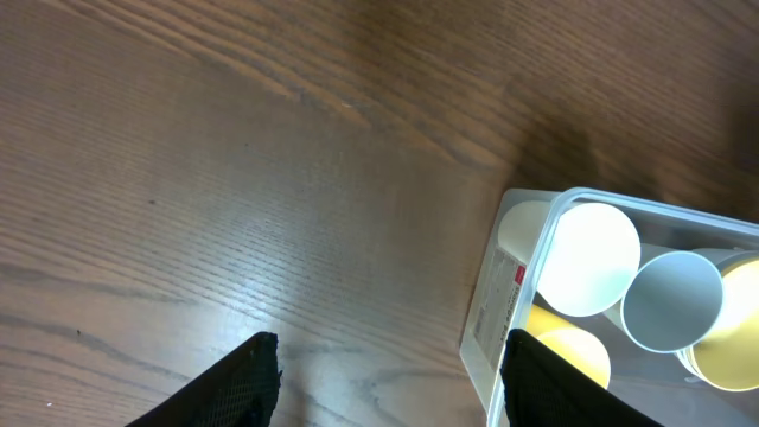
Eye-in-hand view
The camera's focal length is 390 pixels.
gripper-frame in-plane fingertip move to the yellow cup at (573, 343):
Right: 136 mm, down: 129 mm
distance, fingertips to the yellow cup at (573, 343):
230 mm
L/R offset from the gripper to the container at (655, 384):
Right: 282 mm
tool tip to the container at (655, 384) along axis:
206 mm
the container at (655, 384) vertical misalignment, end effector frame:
Down: 260 mm
